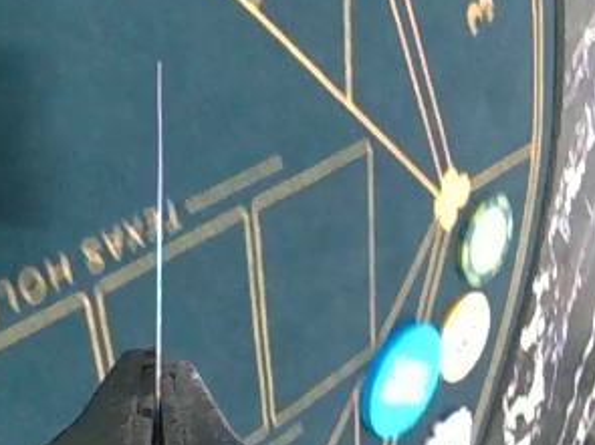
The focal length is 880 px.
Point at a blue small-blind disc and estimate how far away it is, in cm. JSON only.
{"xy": [402, 383], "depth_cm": 36.1}
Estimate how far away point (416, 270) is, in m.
0.353
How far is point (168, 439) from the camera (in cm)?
10.8
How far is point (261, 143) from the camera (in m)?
0.268
